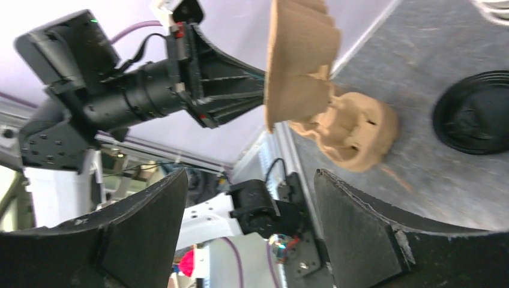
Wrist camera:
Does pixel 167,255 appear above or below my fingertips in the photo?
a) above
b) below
b
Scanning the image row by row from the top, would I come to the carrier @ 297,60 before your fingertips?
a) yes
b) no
a
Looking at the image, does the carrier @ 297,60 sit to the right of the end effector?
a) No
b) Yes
b
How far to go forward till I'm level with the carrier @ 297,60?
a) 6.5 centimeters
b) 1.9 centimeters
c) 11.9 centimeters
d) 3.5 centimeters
a
